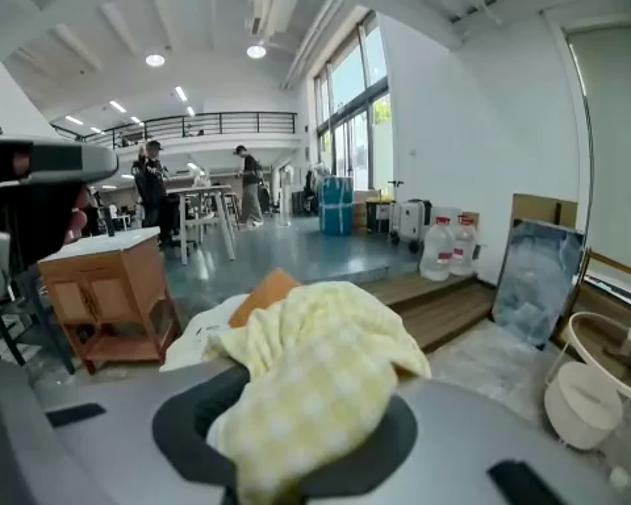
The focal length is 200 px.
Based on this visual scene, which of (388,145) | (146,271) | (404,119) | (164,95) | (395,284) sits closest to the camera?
(146,271)

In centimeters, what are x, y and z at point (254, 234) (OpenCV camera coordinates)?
(-104.9, -30.9, 328.5)

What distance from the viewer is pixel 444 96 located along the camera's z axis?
1849 mm

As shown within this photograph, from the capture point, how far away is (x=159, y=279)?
3.239ft

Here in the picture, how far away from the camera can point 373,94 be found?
129.77 inches

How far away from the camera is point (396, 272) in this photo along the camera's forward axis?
1777 mm

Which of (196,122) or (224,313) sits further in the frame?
(196,122)

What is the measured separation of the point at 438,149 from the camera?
2.18m

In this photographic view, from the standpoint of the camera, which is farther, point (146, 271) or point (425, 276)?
point (425, 276)

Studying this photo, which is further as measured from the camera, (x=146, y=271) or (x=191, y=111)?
(x=191, y=111)

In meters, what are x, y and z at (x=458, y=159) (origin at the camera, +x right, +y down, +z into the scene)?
(1.690, -1.063, 1.977)

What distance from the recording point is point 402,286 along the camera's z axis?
1.58 metres

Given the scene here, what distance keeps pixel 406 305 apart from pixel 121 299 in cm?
175.5

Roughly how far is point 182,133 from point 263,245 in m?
5.93

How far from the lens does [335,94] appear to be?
4.55m

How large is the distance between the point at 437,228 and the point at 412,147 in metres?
1.60

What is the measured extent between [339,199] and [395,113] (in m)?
1.62

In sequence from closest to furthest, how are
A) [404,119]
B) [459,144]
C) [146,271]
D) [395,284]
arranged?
[146,271] < [395,284] < [459,144] < [404,119]

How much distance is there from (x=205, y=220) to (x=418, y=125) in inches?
116.22

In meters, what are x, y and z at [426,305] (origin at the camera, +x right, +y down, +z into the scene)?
(0.878, 0.412, 1.454)

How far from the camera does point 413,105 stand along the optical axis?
2.30 metres

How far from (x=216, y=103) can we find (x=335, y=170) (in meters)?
4.59

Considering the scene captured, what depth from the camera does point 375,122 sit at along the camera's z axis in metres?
3.60
